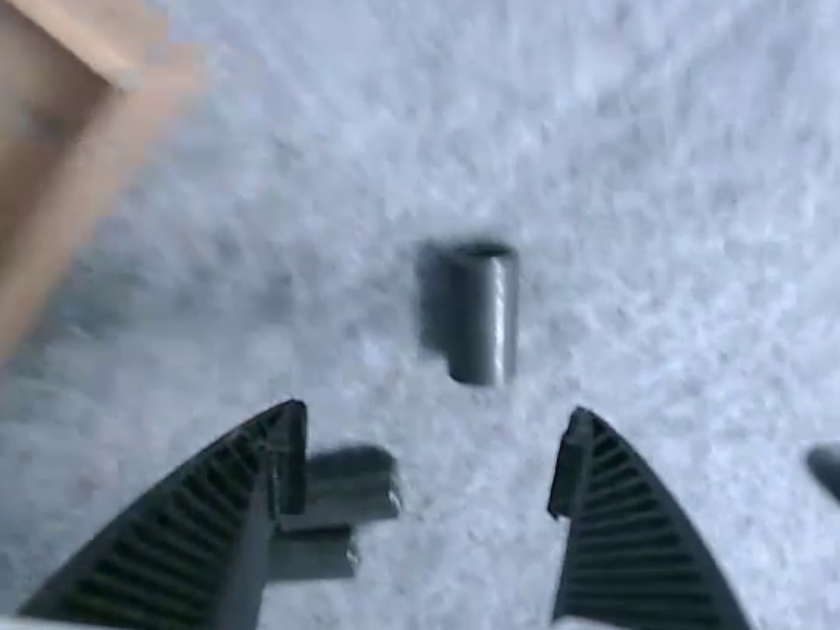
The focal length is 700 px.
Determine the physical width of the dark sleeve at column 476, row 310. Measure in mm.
18 mm
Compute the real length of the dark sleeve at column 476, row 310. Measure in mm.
37 mm
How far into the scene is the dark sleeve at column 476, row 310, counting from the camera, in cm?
17.3 cm
